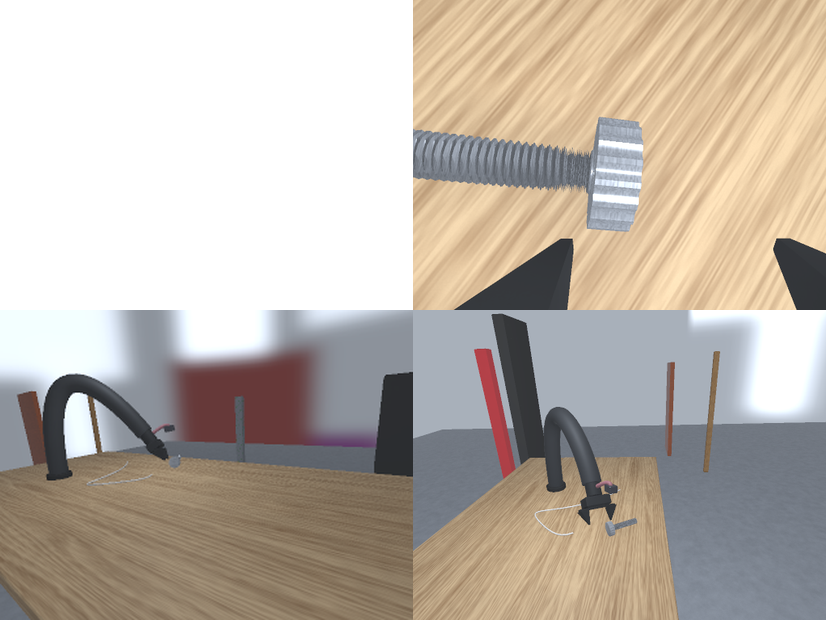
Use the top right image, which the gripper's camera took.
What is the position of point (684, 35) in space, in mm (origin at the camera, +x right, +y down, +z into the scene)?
(38, -70, 168)

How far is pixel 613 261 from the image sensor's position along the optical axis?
145 millimetres

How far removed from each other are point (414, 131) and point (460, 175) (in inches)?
1.06

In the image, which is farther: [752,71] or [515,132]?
[752,71]

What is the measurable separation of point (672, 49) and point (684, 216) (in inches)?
3.70

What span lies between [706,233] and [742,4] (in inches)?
5.44

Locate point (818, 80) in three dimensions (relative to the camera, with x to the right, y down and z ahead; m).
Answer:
(0.122, -0.046, 0.177)

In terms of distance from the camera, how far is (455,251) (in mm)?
135

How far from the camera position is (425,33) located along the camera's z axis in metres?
0.15

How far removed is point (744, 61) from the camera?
171 millimetres

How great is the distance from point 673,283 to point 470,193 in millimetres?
110

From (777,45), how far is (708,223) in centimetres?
11.6

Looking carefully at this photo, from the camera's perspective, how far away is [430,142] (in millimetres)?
111

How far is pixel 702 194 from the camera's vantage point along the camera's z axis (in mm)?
157

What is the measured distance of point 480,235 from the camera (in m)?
0.14

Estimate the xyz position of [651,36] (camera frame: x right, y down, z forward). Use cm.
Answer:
(1.8, -6.8, 16.5)

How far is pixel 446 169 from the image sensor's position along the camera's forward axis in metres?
0.11

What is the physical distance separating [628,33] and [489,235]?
129 millimetres

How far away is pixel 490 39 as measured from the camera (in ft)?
0.49
